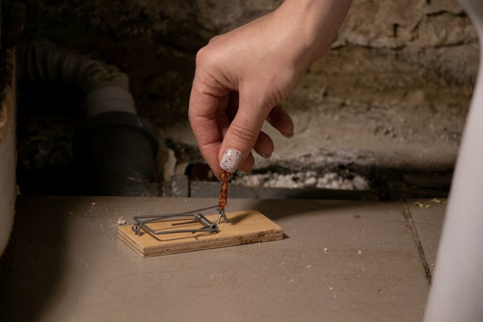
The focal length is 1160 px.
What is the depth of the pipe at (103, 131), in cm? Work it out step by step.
Edge pixels: (48, 42), (135, 195)
Physical span ≈ 15.2 cm
Apparent span = √((135 - 48)² + (195 - 42)²) = 176 px
Depth = focal length · physical span / apparent span = 1160 · 15.2 / 176 = 100.2 cm
